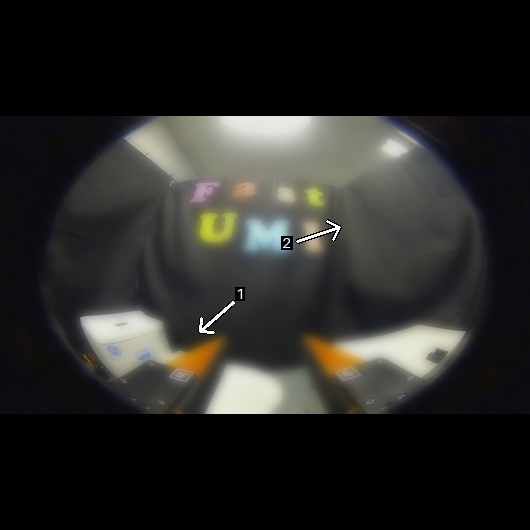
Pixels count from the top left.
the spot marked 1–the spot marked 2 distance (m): 1.534
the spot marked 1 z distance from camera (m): 0.966
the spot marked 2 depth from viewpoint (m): 1.223
